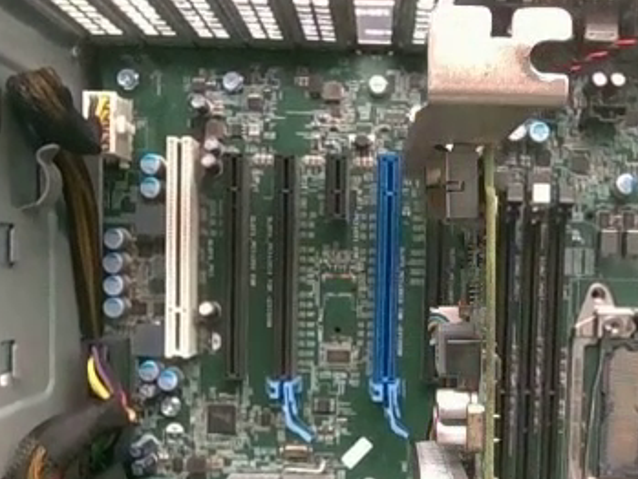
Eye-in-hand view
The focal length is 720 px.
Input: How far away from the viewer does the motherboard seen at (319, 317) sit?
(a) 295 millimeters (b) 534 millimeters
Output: a
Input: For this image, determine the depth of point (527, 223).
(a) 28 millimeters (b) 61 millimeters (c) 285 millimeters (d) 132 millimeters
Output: c
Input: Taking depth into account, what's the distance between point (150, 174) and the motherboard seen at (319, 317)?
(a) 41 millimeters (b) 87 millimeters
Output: b
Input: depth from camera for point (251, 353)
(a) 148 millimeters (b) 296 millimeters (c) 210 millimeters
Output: b
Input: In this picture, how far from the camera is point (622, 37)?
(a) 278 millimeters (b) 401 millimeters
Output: a
